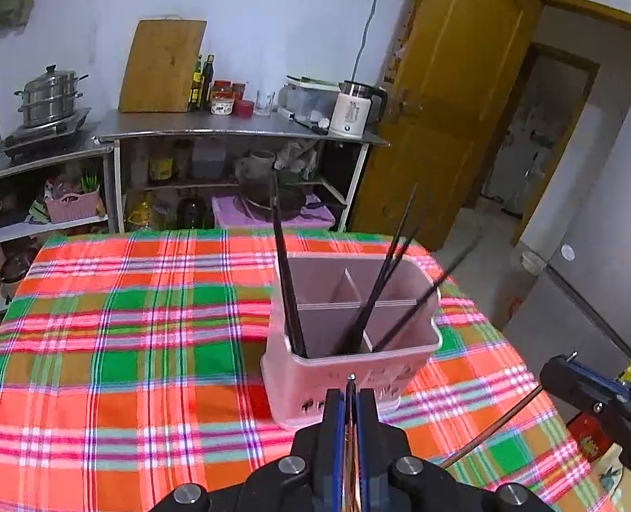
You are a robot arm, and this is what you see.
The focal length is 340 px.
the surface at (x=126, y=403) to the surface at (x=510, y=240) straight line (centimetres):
337
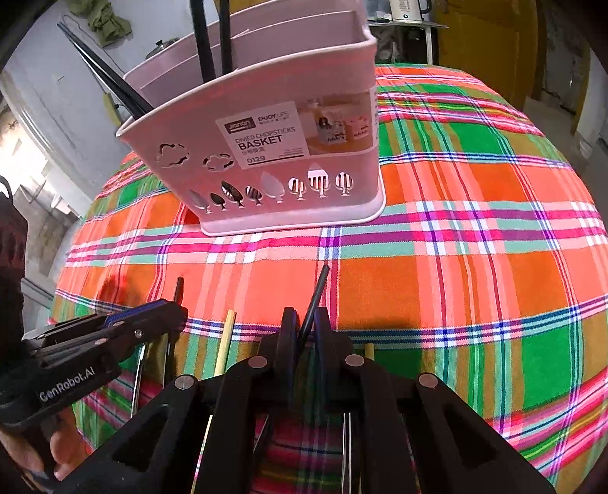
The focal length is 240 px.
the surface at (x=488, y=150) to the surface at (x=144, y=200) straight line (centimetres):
37
